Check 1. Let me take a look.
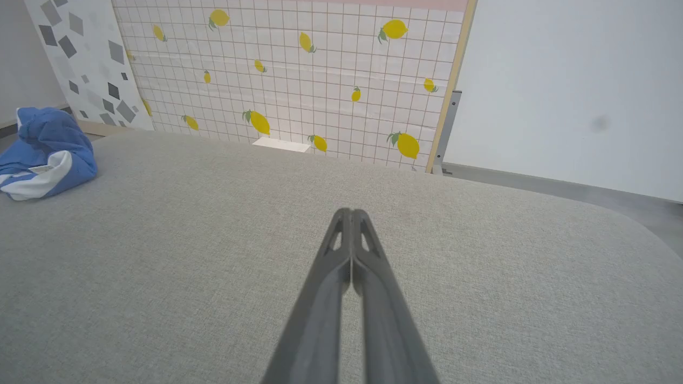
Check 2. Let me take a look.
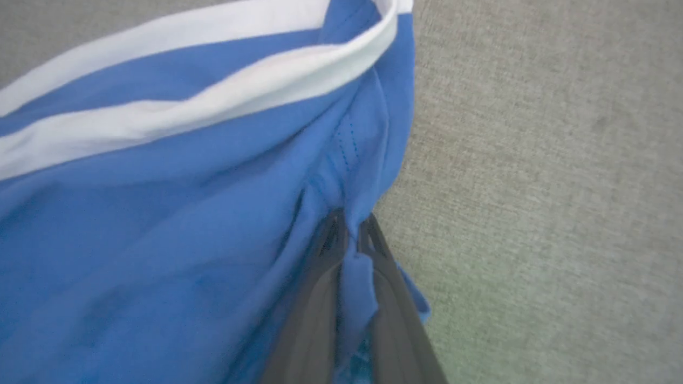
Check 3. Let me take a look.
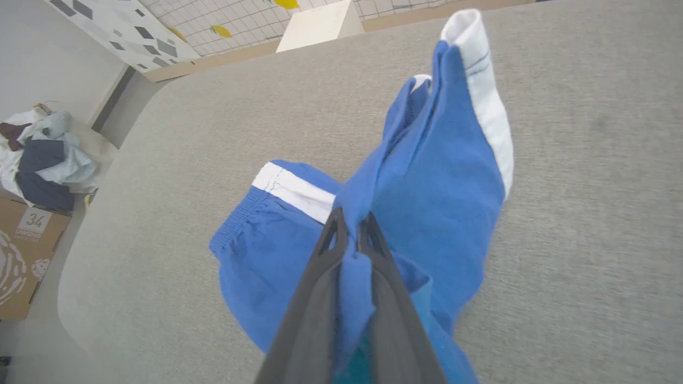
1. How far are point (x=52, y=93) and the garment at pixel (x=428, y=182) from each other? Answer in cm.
218.4
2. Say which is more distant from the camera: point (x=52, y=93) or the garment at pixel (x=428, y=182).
point (x=52, y=93)
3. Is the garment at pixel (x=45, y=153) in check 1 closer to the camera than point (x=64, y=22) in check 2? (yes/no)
no
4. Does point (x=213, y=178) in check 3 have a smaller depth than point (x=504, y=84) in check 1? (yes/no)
yes
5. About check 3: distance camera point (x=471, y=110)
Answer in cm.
12.1
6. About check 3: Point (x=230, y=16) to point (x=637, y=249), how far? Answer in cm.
116.6
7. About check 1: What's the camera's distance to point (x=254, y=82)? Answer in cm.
97.7
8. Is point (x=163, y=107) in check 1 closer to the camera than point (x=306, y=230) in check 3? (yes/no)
no
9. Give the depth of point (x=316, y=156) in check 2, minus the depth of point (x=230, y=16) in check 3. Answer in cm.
-82.0
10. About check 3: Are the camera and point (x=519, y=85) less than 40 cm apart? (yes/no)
yes
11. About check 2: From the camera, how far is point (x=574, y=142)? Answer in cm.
10.7
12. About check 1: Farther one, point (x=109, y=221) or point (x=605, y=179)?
point (x=605, y=179)
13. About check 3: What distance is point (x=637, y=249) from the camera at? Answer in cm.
14.7
